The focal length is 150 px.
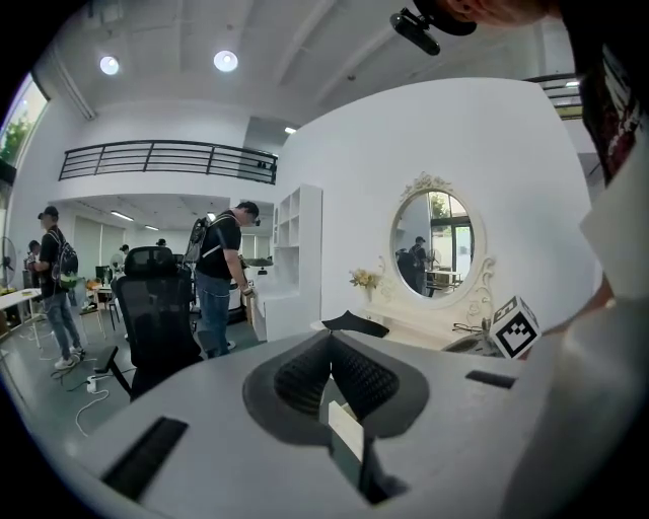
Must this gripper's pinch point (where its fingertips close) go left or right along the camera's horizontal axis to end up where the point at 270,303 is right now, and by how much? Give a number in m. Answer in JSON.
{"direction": "left", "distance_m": 0.493}

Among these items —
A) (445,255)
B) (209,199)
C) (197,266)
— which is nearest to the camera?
(445,255)

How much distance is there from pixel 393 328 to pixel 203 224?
1662mm

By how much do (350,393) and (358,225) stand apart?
1.133 m

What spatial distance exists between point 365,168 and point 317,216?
2.178 feet

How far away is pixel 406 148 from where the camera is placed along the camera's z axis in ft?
2.560

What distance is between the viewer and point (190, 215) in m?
3.317

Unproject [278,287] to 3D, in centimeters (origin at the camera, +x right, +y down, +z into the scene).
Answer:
(-55.7, 36.2, 173.9)

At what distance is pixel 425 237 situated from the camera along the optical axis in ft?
2.387

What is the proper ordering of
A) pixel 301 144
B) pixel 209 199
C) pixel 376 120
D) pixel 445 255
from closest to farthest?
pixel 445 255 → pixel 376 120 → pixel 301 144 → pixel 209 199

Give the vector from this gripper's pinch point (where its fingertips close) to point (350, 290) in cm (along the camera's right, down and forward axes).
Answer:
(19.0, 21.7, 108.6)

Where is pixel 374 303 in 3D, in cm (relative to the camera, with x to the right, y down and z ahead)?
(32.3, 30.9, 95.5)

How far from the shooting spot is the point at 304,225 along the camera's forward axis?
1.459 meters

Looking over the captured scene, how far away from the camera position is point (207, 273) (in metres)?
1.106

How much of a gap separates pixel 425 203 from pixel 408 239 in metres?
0.223

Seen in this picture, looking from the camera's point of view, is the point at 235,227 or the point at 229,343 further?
the point at 229,343

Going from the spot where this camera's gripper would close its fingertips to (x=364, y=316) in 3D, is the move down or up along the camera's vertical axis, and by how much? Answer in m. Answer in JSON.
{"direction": "down", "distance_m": 0.310}

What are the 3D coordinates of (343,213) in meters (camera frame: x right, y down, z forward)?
(0.153, -0.376, 1.285)

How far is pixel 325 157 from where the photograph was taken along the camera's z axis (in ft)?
5.016

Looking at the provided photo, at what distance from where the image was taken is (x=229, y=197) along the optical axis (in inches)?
106.50

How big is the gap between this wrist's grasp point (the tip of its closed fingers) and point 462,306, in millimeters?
760

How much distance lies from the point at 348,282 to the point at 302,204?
0.864 meters

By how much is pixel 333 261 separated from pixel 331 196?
2.085ft

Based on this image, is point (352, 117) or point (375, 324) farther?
point (352, 117)

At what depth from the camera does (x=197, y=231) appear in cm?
112.0

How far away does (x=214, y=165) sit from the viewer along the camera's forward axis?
8.405ft

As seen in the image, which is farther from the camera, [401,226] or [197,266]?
[197,266]
